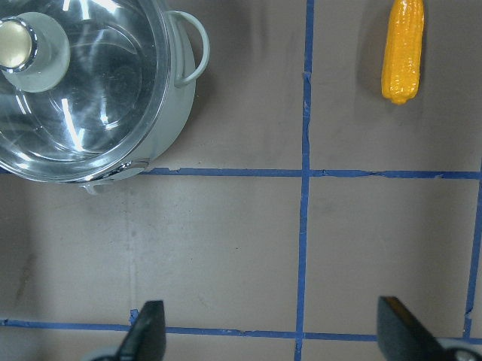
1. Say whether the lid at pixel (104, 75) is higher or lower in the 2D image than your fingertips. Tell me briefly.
In the 2D image, the lid at pixel (104, 75) appears higher than the fingertips.
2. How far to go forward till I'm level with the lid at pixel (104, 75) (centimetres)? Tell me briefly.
Close to 26.2cm.
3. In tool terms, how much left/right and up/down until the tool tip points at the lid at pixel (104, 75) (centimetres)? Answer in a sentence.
Correction is 17.4cm to the left and 15.8cm up.
